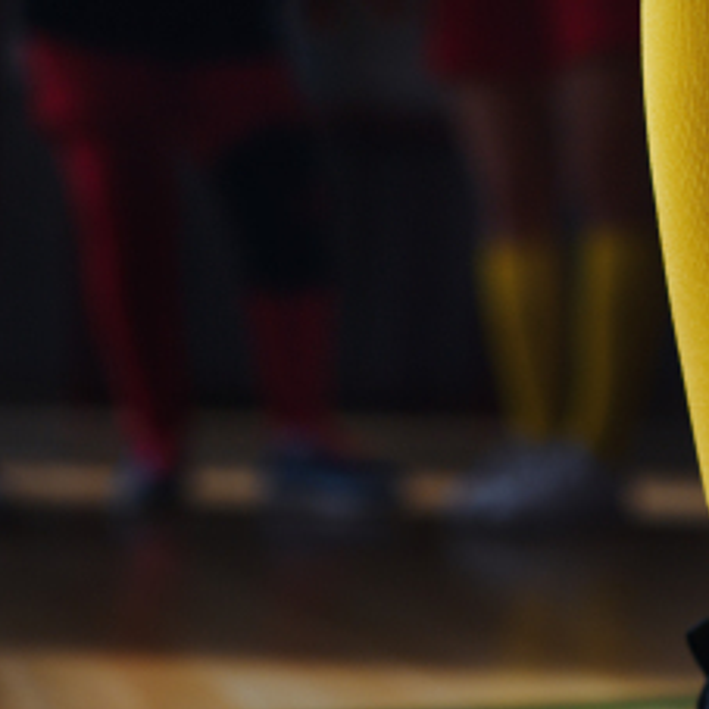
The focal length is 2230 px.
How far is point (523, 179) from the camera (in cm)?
253.4
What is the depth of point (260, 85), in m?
2.55
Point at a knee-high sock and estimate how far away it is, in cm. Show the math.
Pixel: (132, 285)
Edges: (107, 142), (163, 470)
Size in pixels = sqrt((163 - 107)**2 + (470 - 142)**2) = 333 px
Actual size ~ 38.3 cm
Distance from the camera = focal length * actual size / size in pixels = 2230 * 38.3 / 333 = 256.5 cm
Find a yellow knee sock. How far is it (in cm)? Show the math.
Pixel: (613, 335)
Edges: (601, 457), (626, 229)
Size in pixels = sqrt((626 - 601)**2 + (457 - 229)**2) = 229 px
Actual size ~ 25.4 cm
Distance from the camera = focal length * actual size / size in pixels = 2230 * 25.4 / 229 = 247.3 cm
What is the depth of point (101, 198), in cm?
252.5
